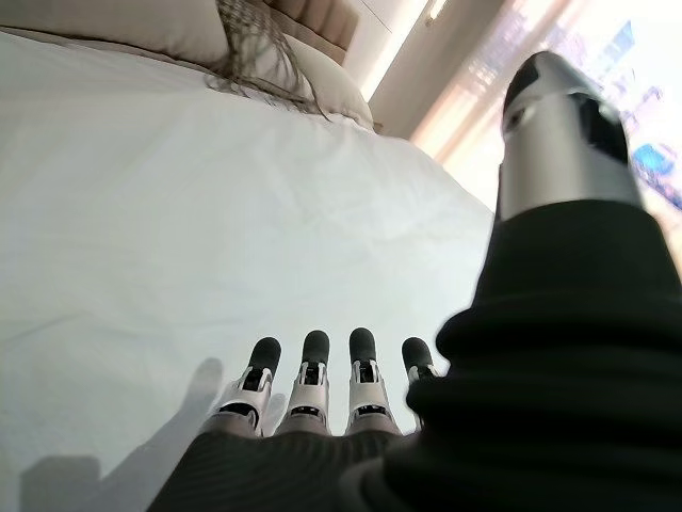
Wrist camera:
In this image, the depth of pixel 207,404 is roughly 229 mm.
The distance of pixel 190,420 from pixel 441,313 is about 280 mm.
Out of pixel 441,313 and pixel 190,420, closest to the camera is pixel 190,420.
